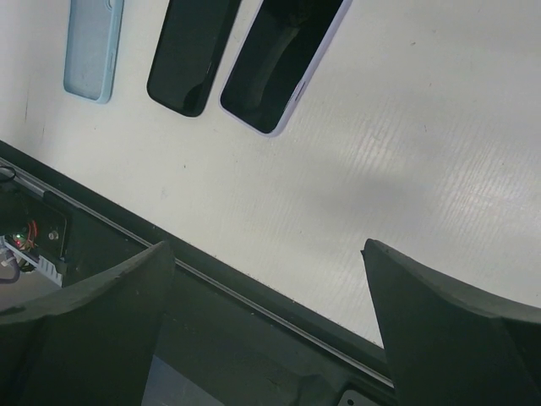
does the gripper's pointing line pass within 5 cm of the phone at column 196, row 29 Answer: No
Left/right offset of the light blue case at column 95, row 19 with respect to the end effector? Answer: Estimate: 21.0 cm to the left.
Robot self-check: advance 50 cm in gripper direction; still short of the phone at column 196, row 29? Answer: No
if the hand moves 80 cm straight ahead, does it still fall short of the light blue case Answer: No
